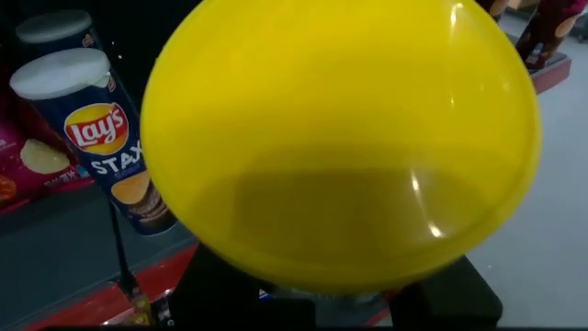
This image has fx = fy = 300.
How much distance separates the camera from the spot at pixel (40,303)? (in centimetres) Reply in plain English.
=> The camera is 30.3 cm from the spot at pixel (40,303).
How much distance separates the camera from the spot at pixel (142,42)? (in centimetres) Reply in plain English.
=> The camera is 46.3 cm from the spot at pixel (142,42).
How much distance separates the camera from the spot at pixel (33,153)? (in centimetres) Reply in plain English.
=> The camera is 38.0 cm from the spot at pixel (33,153).
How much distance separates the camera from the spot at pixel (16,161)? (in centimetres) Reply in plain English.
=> The camera is 37.1 cm from the spot at pixel (16,161).
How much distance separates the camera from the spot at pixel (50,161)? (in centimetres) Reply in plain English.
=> The camera is 39.2 cm from the spot at pixel (50,161).
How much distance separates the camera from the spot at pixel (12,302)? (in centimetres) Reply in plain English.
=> The camera is 30.8 cm from the spot at pixel (12,302).
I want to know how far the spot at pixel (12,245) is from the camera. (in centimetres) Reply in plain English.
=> Depth: 36.2 cm.
